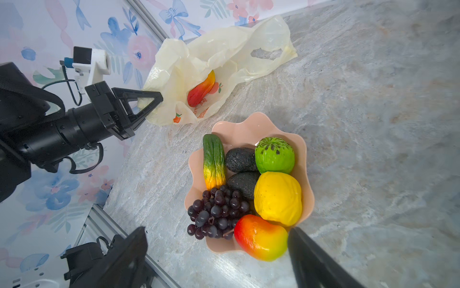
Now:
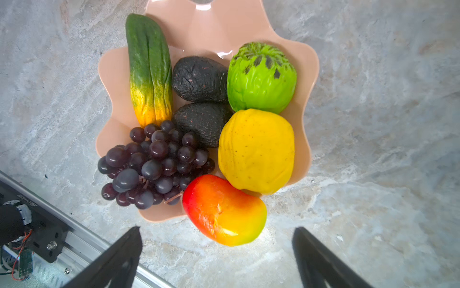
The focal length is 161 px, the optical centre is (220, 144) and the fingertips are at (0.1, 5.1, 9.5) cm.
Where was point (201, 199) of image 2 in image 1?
[244, 226]
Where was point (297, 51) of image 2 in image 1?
[291, 137]
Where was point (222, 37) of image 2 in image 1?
[251, 136]
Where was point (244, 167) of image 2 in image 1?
[267, 205]
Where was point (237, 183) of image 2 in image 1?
[265, 216]
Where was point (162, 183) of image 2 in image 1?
[221, 222]
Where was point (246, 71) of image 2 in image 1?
[262, 153]
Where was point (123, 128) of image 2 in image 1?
[197, 192]
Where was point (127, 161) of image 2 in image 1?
[202, 207]
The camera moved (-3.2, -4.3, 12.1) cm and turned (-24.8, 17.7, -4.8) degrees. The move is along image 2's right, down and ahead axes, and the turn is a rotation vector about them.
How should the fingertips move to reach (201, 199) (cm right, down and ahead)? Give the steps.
In image 1: (244, 226)
Lens distortion: small
Corrected for the turn = (244, 226) rotated by (24.8, -17.7, 4.8) degrees = (190, 150)
Shift in y = 150 - 199 = -49 px
Pixels from centre = 150 - 144 = 6 px
Depth = (focal length · move down - pixels from centre · move ahead) / shift = (161 · (-4.3) - 6 · 12.1) / (-49) = (-692.3 - 72.6) / (-49) = -764.9 / (-49) = 15.6 cm
Right of the camera ≈ -1.8 cm
Down from the camera ≈ 4.9 cm
From the fingertips = (right, down, depth) - fingertips = (-1.8, 4.9, 15.6) - (0.1, 5.1, 9.5) = (-1.9, -0.2, 6.1) cm
Would closing now pinch that exact spot? no
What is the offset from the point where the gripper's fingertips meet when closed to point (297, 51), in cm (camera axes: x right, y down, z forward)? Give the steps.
In image 1: (291, 137)
Lens distortion: small
Corrected for the turn = (291, 137) rotated by (24.8, -17.7, 4.8) degrees = (244, 69)
Shift in x = 244 - 297 = -53 px
Pixels from centre = 244 - 220 = 24 px
Depth = (focal length · move right - pixels from centre · move ahead) / shift = (161 · (-3.2) - 24 · 12.1) / (-53) = (-515.2 - 290.4) / (-53) = -805.6 / (-53) = 15.2 cm
Right of the camera ≈ 7.3 cm
Down from the camera ≈ -8.2 cm
From the fingertips = (right, down, depth) - fingertips = (7.3, -8.2, 15.2) - (0.1, 5.1, 9.5) = (7.2, -13.3, 5.7) cm
Would closing now pinch that exact spot? no
